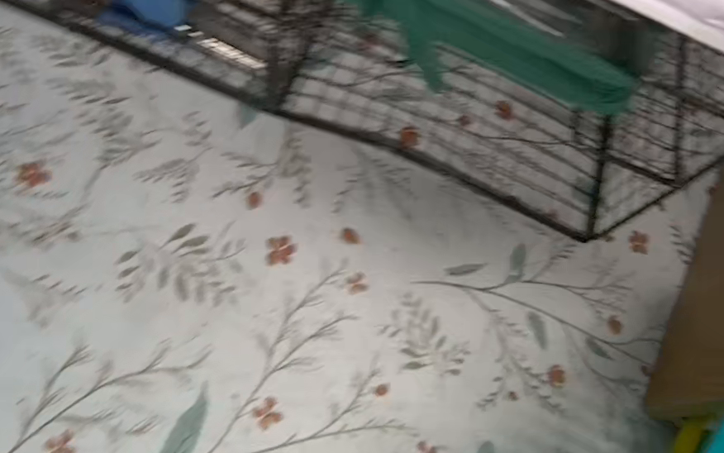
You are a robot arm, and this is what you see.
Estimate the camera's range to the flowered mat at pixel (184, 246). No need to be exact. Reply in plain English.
It's 320 millimeters away.

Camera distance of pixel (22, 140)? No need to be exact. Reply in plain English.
It's 327 millimeters away.

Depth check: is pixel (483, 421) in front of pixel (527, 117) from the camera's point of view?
Yes.

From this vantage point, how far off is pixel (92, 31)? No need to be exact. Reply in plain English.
Roughly 348 millimeters from the viewpoint.

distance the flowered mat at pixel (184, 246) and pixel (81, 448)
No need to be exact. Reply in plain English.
96 millimeters or so.

